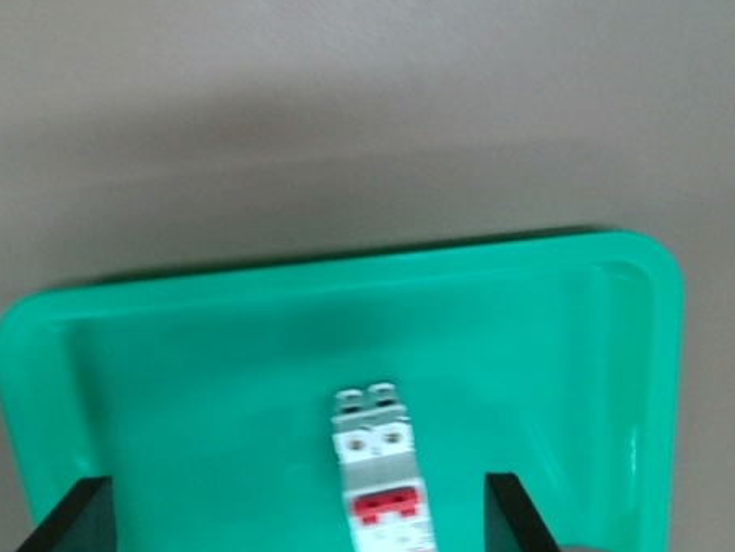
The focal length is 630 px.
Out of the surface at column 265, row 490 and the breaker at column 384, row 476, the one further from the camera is the surface at column 265, row 490.
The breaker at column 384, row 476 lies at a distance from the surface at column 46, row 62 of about 0.243 m.
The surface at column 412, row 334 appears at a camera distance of 0.333 m.
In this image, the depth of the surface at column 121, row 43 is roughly 0.275 m.
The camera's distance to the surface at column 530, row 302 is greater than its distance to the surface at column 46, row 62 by 0.059 m.
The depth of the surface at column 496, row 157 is 0.308 m.
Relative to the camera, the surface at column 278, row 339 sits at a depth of 0.327 m.
